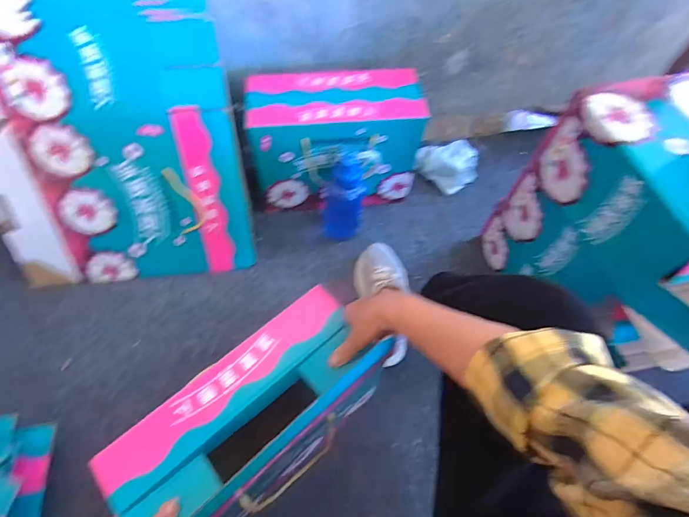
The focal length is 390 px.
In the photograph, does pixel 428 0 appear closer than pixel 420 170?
Yes

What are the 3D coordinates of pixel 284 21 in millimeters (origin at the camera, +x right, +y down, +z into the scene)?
(-115, -458, 755)

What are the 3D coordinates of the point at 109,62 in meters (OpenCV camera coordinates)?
(-0.367, -0.306, 0.612)

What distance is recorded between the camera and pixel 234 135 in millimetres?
729

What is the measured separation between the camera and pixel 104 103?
64.4 centimetres

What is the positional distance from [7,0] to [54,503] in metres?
0.769

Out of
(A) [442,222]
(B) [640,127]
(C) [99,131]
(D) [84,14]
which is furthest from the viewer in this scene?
(A) [442,222]

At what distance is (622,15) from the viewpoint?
0.893m

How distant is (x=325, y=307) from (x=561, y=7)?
2.883 feet

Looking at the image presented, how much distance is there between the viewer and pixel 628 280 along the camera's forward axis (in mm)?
503

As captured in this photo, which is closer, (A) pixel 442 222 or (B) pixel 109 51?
(B) pixel 109 51

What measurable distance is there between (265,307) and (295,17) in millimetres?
576

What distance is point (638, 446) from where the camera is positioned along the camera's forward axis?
207 mm

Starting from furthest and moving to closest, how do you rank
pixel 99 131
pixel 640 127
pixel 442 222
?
1. pixel 442 222
2. pixel 99 131
3. pixel 640 127

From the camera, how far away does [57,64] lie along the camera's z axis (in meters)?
0.613

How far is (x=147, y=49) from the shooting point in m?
0.612

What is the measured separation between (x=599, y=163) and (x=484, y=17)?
534mm

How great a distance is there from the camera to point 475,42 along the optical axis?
89.1 cm

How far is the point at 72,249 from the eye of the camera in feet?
2.556

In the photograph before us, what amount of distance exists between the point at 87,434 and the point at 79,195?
42.2 cm

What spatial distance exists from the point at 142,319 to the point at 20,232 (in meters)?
0.285

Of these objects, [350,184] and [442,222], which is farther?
[442,222]

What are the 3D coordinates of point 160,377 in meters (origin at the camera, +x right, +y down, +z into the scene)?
(-0.348, 0.225, 0.739)
